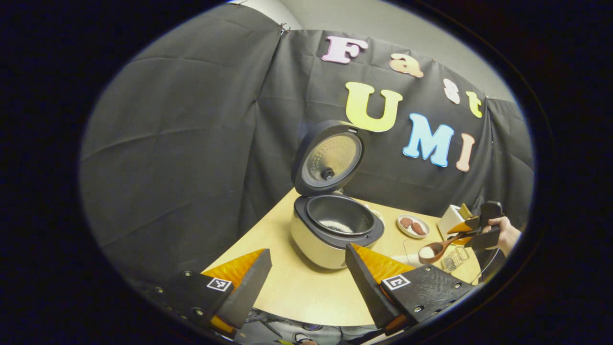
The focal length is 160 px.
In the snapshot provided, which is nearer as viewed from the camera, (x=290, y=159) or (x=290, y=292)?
(x=290, y=292)

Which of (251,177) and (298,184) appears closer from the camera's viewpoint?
(298,184)

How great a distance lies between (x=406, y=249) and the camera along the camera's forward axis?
1.624 ft

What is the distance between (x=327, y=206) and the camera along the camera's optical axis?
537mm

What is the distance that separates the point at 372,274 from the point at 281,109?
3.204 ft

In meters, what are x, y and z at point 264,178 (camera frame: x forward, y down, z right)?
(1.032, 0.006, -0.309)

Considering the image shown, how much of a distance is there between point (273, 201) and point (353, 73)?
1.154m

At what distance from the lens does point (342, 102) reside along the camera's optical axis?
2.676ft

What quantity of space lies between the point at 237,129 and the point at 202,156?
0.917 feet

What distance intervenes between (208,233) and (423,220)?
1.354m

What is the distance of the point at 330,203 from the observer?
1.766ft

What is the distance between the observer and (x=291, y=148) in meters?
0.945

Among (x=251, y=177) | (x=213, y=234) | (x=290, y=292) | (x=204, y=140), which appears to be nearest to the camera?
(x=290, y=292)

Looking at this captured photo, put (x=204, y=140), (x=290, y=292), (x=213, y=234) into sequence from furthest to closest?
(x=213, y=234) → (x=204, y=140) → (x=290, y=292)

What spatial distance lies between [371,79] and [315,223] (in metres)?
0.996

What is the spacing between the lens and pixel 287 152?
37.99 inches

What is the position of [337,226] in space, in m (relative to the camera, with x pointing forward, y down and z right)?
(0.538, 0.208, 0.107)

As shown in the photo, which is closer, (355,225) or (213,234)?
(355,225)

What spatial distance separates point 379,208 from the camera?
855mm

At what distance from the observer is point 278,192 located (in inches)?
41.16

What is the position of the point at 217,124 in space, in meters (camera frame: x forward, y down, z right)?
(0.645, -0.310, -0.471)

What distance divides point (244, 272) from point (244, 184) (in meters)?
1.023

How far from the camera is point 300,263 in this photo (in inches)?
15.93
